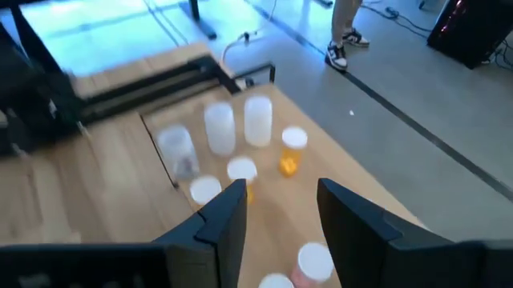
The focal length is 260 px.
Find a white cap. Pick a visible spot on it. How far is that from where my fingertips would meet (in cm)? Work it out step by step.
Where the fingertips would meet: at (286, 188), depth: about 10.9 cm
White cap: at (205, 185), depth: about 22.5 cm
Forward = object depth - fingertip depth = 22.5 - 10.9 = 11.6 cm
Right of the fingertips: about -5.9 cm
Down from the fingertips: about 1.7 cm
Distance = sqrt(forward^2 + right^2 + down^2) = sqrt(11.6^2 + (-5.9)^2 + 1.7^2) = 13.1 cm
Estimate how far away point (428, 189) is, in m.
1.449
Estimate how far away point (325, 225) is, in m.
0.097
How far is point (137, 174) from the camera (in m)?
0.467
